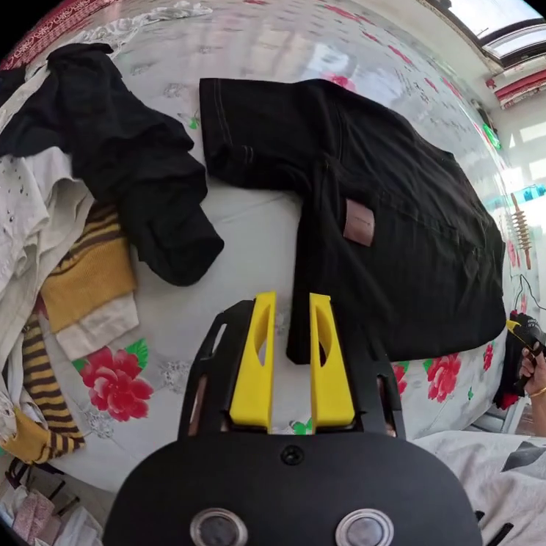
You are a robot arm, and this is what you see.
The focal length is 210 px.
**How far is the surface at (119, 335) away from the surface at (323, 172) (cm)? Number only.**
25.6

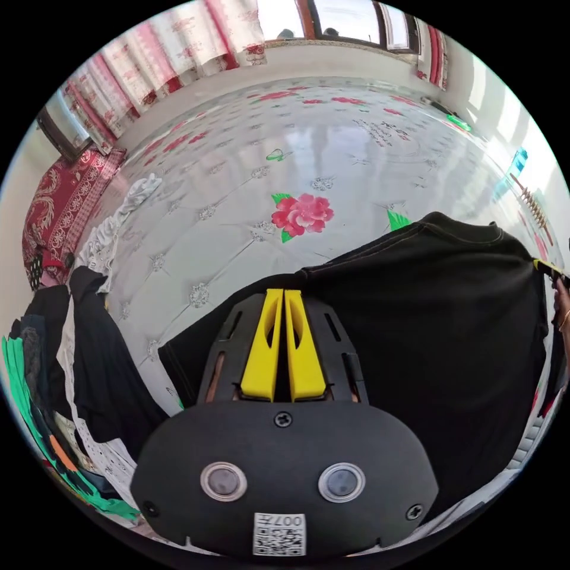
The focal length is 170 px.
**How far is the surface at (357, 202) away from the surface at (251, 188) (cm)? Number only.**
15.7

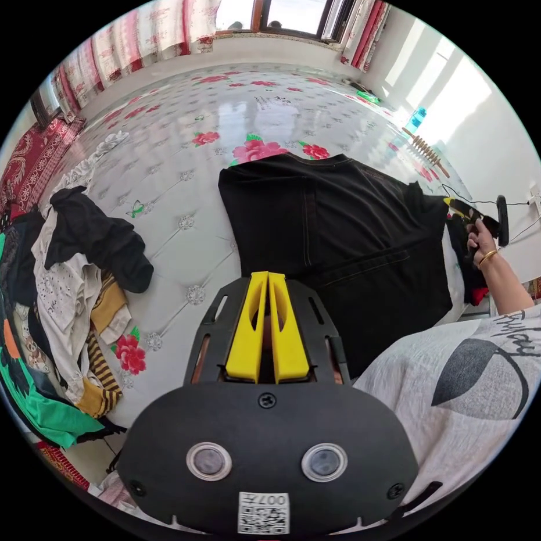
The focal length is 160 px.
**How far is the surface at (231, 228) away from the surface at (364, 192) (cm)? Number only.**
31.3

